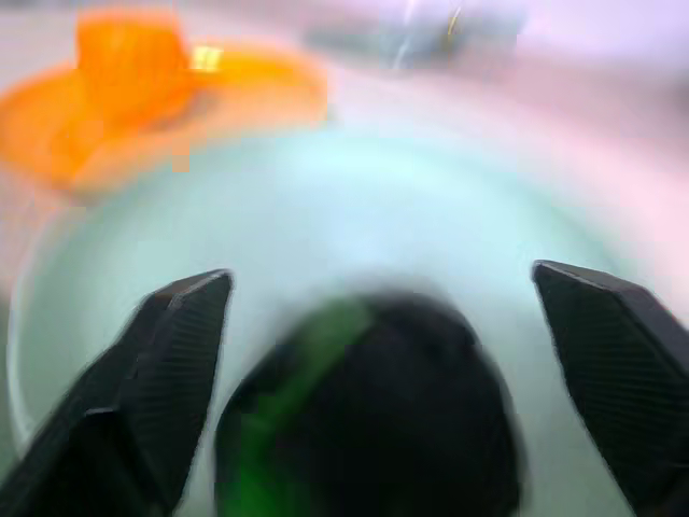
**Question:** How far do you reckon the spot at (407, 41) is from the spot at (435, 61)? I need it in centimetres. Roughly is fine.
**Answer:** 5 cm

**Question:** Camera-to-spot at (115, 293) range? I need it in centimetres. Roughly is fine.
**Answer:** 14 cm

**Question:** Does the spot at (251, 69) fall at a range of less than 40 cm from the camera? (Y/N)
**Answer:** Y

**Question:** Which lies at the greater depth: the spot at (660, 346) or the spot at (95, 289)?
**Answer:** The spot at (95, 289)

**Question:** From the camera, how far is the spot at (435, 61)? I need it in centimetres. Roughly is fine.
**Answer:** 37 cm

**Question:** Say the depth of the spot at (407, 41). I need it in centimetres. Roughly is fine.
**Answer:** 41 cm

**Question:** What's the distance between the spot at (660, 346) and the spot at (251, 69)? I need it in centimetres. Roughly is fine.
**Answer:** 31 cm

